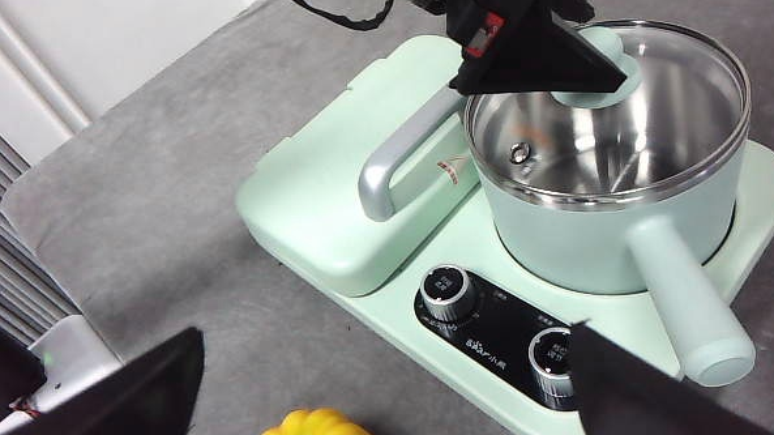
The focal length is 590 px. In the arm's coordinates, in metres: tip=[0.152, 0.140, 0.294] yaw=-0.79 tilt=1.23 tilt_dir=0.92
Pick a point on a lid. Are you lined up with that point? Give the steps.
Lid: pixel (704, 116)
Going straight down, the gripper lands: below the image
Gap right in the image ≈ 0.139 m
Gap up in the image ≈ 0.210 m
Image right, in the arm's axes = (cos(yaw), sin(yaw)) = (cos(-0.79), sin(-0.79)) = (0.704, -0.710)
Image up, in the arm's axes = (-sin(yaw), cos(yaw)) = (0.710, 0.704)
Move = gap right · image right + gap up · image up = 0.139 · (0.704, -0.710) + 0.210 · (0.710, 0.704) = (0.247, 0.049) m
Goal = tip + move = (0.152, 0.140) + (0.247, 0.049) = (0.399, 0.189) m
Distance to move = √(0.247² + 0.049²) = 0.252 m
Lined up (within 0.02 m)? 0.252 ≥ 0.02, so no
